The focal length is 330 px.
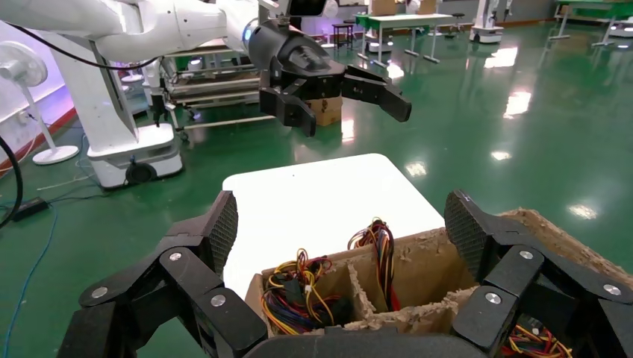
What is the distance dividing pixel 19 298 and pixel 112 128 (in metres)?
1.01

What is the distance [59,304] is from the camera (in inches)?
56.21

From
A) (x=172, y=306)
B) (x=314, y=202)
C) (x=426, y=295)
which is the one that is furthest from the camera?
(x=314, y=202)

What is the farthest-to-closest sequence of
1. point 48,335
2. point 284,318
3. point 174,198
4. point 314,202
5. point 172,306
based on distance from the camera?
point 174,198
point 48,335
point 314,202
point 284,318
point 172,306

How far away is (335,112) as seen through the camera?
308.6 cm

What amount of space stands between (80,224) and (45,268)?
0.35 metres

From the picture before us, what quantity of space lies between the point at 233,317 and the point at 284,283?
28.1 centimetres

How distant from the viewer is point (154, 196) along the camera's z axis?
211.4 cm

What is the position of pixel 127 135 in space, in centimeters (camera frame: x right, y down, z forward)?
(-120.5, -29.8, 203.6)

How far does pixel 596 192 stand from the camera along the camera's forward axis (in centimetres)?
197.9

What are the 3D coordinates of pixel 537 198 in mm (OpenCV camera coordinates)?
(1321, 97, 1947)

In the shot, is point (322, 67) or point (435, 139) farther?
point (435, 139)

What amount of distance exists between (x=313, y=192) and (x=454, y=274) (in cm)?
57.7

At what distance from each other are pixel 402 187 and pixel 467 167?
1.50 meters

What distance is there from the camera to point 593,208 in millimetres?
1855

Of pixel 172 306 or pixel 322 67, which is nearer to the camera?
pixel 172 306

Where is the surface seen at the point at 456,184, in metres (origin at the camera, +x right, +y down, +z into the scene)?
(0.896, 0.013, 2.113)

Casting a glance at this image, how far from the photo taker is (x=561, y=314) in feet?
0.30

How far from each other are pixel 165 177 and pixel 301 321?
89.13 inches

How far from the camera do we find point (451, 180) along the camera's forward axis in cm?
215.0

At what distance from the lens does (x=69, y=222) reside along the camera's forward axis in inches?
74.97

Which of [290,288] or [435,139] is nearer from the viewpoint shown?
[290,288]

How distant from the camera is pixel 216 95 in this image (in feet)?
9.80
